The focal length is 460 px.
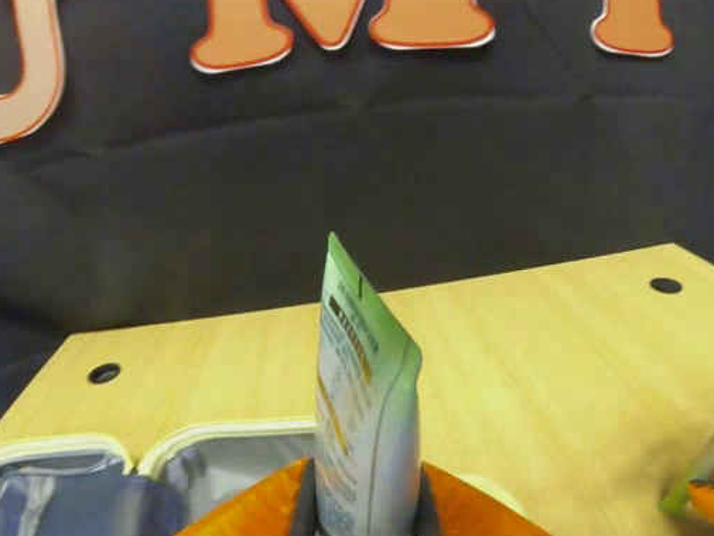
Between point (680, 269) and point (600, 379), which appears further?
point (680, 269)

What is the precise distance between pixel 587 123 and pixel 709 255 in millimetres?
435

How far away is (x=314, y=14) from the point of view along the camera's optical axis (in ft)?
1.52

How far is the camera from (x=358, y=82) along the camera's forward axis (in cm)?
52.2

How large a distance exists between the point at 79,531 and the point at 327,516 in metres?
0.34

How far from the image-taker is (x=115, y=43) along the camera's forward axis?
45.4cm

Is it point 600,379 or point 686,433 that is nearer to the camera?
point 686,433

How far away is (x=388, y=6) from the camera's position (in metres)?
0.46

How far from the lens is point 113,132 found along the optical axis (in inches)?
20.46

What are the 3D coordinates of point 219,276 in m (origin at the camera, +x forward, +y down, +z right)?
(0.652, 0.014, -0.204)

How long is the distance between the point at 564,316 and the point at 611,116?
1.110 ft

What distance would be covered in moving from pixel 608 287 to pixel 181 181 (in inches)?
25.39

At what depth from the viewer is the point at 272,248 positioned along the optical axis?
2.084 ft

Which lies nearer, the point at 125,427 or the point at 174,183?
the point at 125,427

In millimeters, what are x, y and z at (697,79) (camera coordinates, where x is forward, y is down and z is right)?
(515, -348, 545)

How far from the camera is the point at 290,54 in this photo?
1.626 feet

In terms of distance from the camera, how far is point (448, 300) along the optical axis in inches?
25.94
